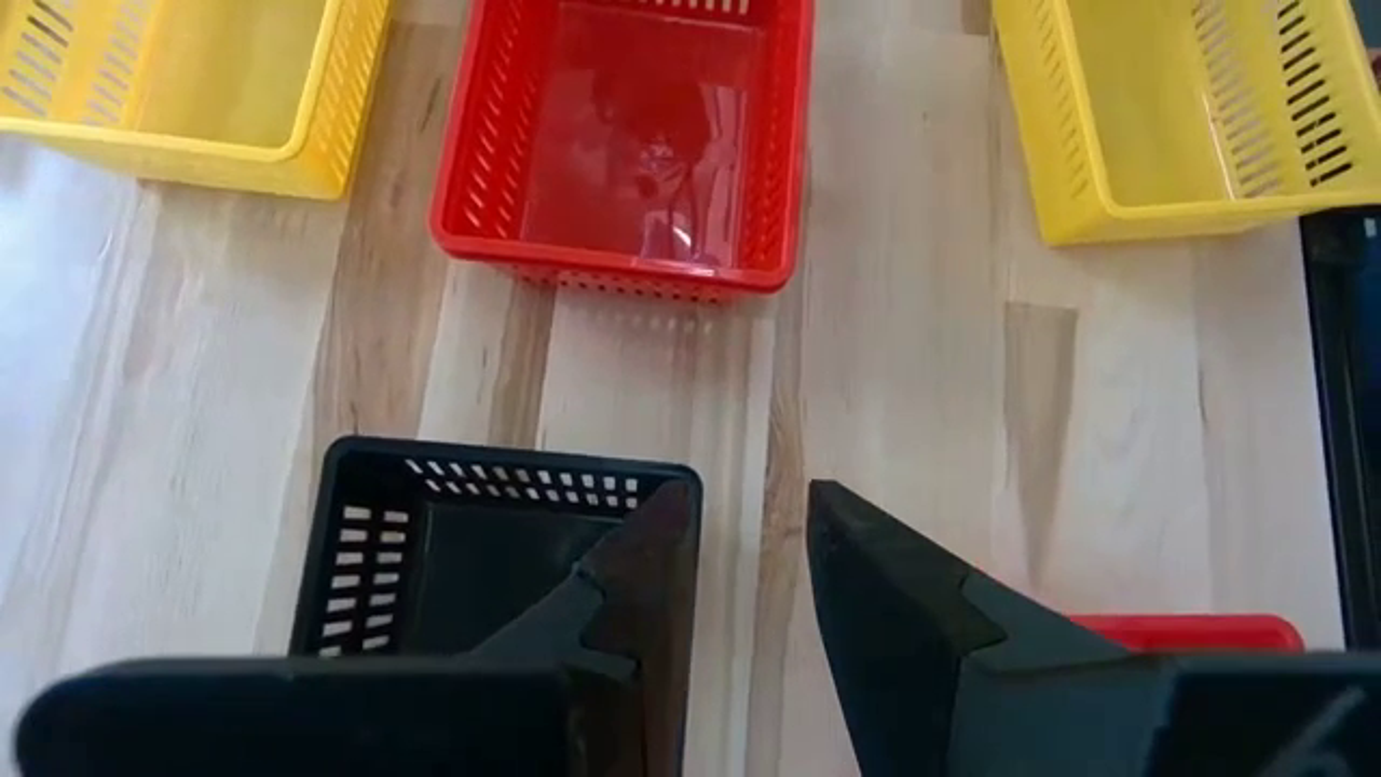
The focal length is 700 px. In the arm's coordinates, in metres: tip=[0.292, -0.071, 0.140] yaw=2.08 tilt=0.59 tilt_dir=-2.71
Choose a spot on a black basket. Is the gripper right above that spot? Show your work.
Black basket: pixel (458, 527)
Going straight down, the gripper lands at: (702, 547)
Gap right in the image ≈ -0.091 m
Gap up in the image ≈ 0.006 m
Image right, in the arm's axes = (cos(yaw), sin(yaw)) = (cos(2.08), sin(2.08)) = (-0.487, 0.873)
Image up, in the arm's axes = (-sin(yaw), cos(yaw)) = (-0.873, -0.487)
Move = gap right · image right + gap up · image up = -0.091 · (-0.487, 0.873) + 0.006 · (-0.873, -0.487) = (0.039, -0.082) m
New position = tip + move = (0.292, -0.071) + (0.039, -0.082) = (0.331, -0.153) m
Distance to move = √(0.039² + (-0.082)²) = 0.091 m
Lined up (within 0.02 m)? 0.091 ≥ 0.02, so no
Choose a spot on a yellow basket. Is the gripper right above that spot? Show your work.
Yellow basket: pixel (1200, 104)
Going straight down, the gripper lands at: (702, 547)
Gap right in the image ≈ 0.231 m
Gap up in the image ≈ 0.200 m
Image right, in the arm's axes = (cos(yaw), sin(yaw)) = (cos(2.08), sin(2.08)) = (-0.487, 0.873)
Image up, in the arm's axes = (-sin(yaw), cos(yaw)) = (-0.873, -0.487)
Move = gap right · image right + gap up · image up = 0.231 · (-0.487, 0.873) + 0.200 · (-0.873, -0.487) = (-0.287, 0.104) m
New position = tip + move = (0.292, -0.071) + (-0.287, 0.104) = (0.005, 0.033) m
Distance to move = √((-0.287)² + 0.104²) = 0.305 m
Lined up (within 0.02 m)? 0.305 ≥ 0.02, so no
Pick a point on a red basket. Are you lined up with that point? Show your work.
Red basket: pixel (626, 158)
Going straight down, the gripper lands at: (702, 547)
Gap right in the image ≈ -0.032 m
Gap up in the image ≈ 0.159 m
Image right, in the arm's axes = (cos(yaw), sin(yaw)) = (cos(2.08), sin(2.08)) = (-0.487, 0.873)
Image up, in the arm's axes = (-sin(yaw), cos(yaw)) = (-0.873, -0.487)
Move = gap right · image right + gap up · image up = -0.032 · (-0.487, 0.873) + 0.159 · (-0.873, -0.487) = (-0.123, -0.105) m
New position = tip + move = (0.292, -0.071) + (-0.123, -0.105) = (0.169, -0.176) m
Distance to move = √((-0.123)² + (-0.105)²) = 0.162 m
Lined up (within 0.02 m)? 0.162 ≥ 0.02, so no
